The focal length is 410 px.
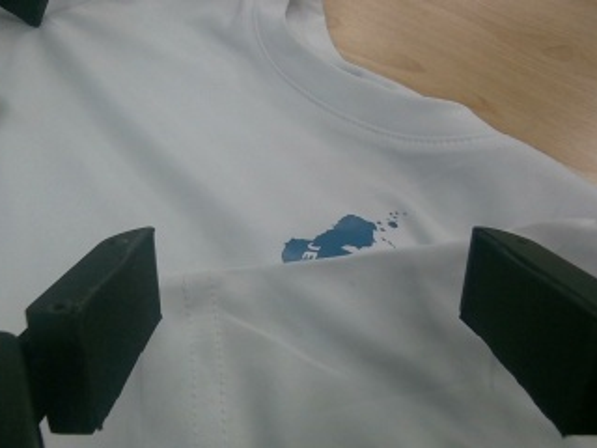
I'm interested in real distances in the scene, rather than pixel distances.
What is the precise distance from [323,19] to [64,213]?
157 mm

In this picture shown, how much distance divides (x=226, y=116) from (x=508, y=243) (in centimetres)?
12.2

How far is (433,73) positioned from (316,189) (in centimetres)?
8.8

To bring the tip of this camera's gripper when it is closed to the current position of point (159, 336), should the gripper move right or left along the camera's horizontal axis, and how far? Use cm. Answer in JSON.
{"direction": "left", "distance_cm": 4.4}

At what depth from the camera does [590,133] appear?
0.170 metres

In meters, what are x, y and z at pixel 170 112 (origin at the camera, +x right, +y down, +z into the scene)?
(-0.054, -0.047, 0.170)

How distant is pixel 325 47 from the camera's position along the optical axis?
197mm

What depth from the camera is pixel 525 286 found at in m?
0.077

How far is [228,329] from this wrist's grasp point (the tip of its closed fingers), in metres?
0.035

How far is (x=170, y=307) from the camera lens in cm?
12.3

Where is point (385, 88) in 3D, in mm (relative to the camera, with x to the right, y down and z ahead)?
(38, -59, 179)

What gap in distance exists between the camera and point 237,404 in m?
0.108

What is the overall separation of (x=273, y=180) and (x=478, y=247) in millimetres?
82

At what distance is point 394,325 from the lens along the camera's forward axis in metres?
0.122

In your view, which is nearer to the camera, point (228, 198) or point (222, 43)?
point (228, 198)

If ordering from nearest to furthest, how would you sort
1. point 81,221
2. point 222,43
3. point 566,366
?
point 566,366, point 81,221, point 222,43

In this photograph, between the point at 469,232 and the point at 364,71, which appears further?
the point at 364,71

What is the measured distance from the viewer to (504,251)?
82mm

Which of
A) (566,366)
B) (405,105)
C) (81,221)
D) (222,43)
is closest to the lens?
(566,366)

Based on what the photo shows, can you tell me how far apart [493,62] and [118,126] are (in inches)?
6.77

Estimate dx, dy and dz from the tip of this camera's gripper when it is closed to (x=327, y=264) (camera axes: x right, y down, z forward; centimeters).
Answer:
(0.6, 0.7, 2.0)

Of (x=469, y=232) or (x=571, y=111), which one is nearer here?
(x=469, y=232)

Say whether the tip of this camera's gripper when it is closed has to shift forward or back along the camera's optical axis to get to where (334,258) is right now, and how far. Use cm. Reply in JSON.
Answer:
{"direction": "forward", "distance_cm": 2.1}

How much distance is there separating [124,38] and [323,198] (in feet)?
0.451

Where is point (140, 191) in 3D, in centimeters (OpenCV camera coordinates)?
(-5.8, -1.2, 14.7)

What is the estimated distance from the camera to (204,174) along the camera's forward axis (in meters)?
0.152

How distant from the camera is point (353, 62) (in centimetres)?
19.1
